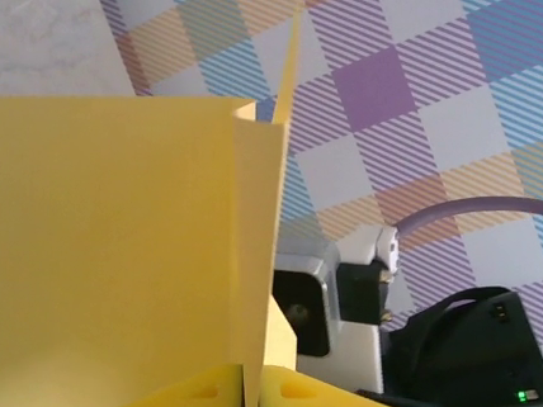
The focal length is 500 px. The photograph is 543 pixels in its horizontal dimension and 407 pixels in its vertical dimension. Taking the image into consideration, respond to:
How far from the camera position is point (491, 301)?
0.255 meters

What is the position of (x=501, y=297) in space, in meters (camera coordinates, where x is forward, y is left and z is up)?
(0.253, -0.115, -0.047)

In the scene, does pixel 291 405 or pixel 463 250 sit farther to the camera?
pixel 463 250

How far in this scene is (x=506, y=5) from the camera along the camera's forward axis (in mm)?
606

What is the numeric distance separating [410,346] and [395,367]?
0.014 metres

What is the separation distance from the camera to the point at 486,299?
0.840 ft

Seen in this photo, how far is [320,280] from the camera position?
7.06 inches

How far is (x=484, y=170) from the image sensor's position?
0.650 m

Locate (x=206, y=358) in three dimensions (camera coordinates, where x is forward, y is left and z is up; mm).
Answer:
(139, 18, -43)

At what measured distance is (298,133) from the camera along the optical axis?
0.706 metres

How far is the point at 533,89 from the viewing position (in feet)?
2.022

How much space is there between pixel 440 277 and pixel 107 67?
0.531 metres

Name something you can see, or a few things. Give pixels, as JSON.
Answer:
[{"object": "paper", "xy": [37, 251]}]

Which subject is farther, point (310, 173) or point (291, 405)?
point (310, 173)

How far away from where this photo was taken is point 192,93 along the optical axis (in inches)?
29.09

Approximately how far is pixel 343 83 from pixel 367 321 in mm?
530

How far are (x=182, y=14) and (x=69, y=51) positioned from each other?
0.204 metres

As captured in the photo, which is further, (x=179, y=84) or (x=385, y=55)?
(x=179, y=84)
